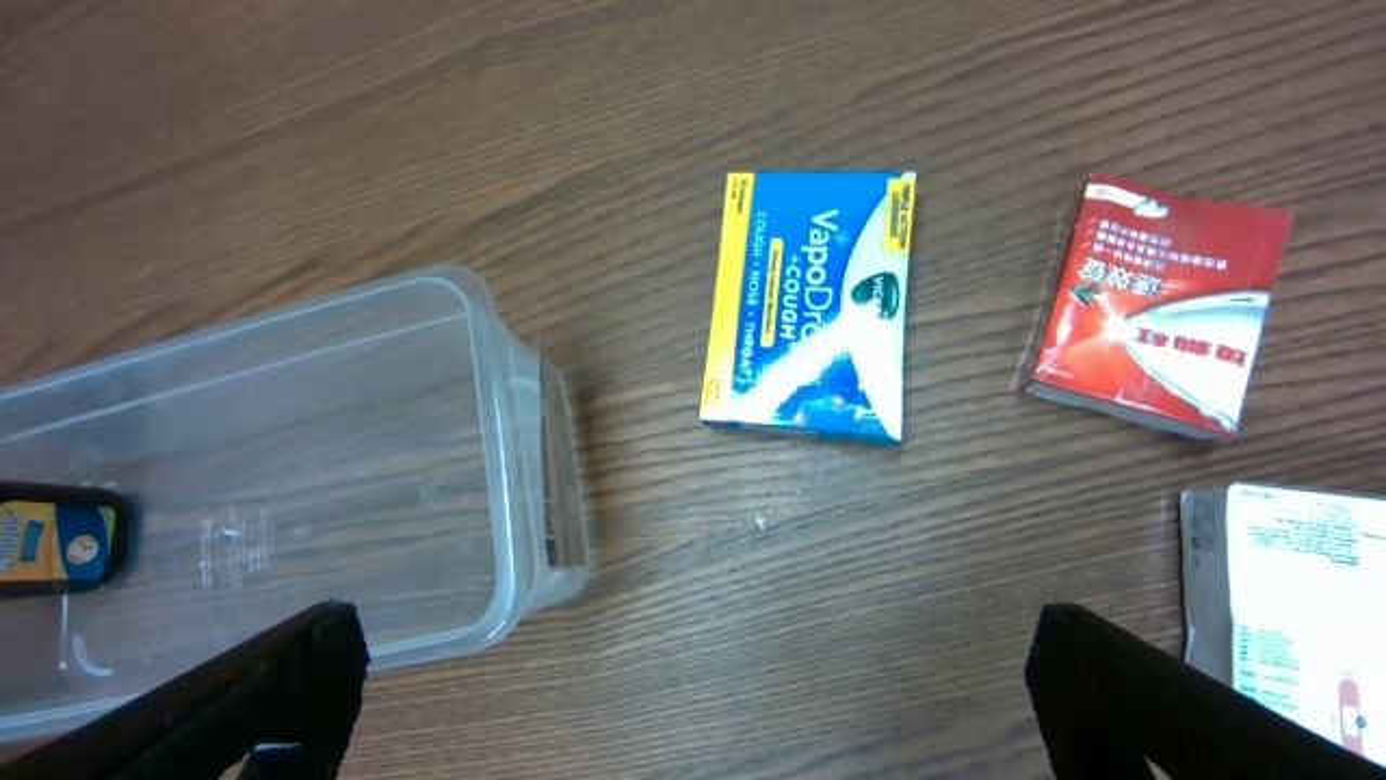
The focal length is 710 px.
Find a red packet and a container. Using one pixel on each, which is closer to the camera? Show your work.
Red packet: pixel (1161, 302), depth: about 25.8 cm
Container: pixel (334, 443), depth: about 35.9 cm
Depths: 25.8 < 35.9
Closer to the camera: red packet
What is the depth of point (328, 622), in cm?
8.8
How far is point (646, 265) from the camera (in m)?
0.341
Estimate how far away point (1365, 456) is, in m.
0.257
